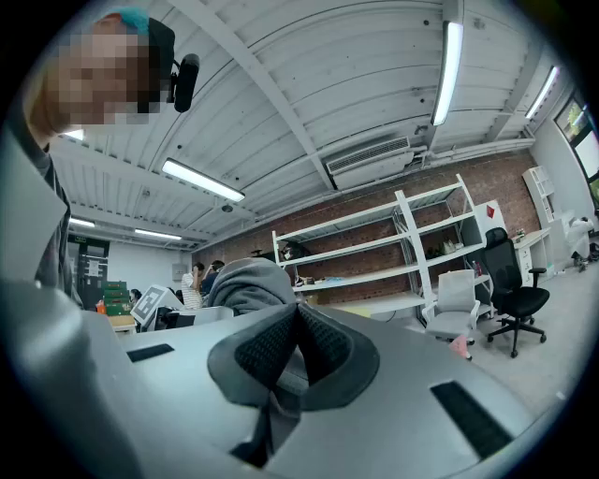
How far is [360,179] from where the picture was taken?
225.9cm

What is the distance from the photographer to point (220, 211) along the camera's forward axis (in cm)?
324.8

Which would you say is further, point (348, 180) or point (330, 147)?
point (348, 180)

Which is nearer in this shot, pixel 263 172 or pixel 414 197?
pixel 414 197

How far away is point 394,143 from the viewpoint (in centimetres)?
158.3

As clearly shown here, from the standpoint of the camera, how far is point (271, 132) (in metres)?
1.51

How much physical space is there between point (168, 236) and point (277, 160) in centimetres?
360.8

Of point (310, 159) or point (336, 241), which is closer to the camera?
point (310, 159)

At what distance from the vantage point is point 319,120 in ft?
4.74

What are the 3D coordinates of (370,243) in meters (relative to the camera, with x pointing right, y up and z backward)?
(0.908, -0.085, -1.726)

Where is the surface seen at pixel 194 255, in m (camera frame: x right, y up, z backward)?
(-4.280, -0.756, -4.909)

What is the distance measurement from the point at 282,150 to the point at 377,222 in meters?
1.95

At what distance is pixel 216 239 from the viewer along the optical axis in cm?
416.2

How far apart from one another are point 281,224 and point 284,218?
143 millimetres

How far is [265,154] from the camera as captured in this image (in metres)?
1.84

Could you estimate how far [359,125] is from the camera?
1.55m

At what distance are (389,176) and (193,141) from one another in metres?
3.10
